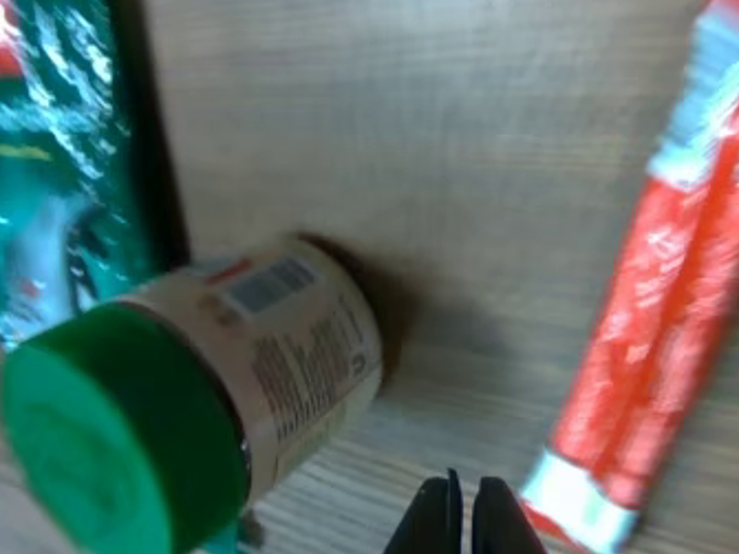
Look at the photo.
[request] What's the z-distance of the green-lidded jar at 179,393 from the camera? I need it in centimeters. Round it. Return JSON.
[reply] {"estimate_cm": 16}
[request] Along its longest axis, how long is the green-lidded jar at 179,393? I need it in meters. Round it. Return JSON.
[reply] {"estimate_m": 0.10}
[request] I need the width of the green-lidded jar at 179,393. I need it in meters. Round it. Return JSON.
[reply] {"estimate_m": 0.06}
